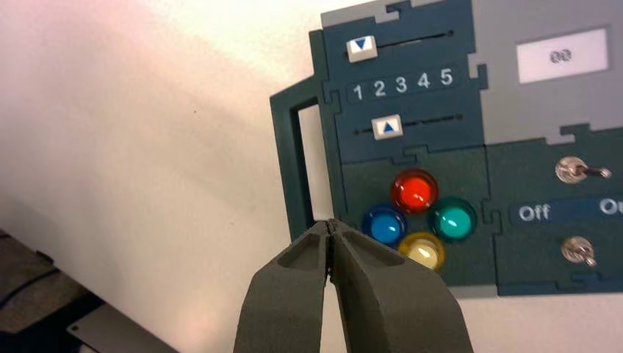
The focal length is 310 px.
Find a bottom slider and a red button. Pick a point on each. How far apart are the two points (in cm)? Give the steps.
Bottom slider: at (388, 126), depth ≈ 20.8 cm
Red button: at (414, 191), depth ≈ 21.5 cm
Difference in the image plane ≈ 4.8 cm
Depth difference = 21.5 - 20.8 = 0.7 cm
Distance = √(difference in the image plane² + depth difference²) = √(4.8² + 0.7²) = 4.9 cm
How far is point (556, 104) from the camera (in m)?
0.201
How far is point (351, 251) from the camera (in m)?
0.099
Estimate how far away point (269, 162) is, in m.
0.334
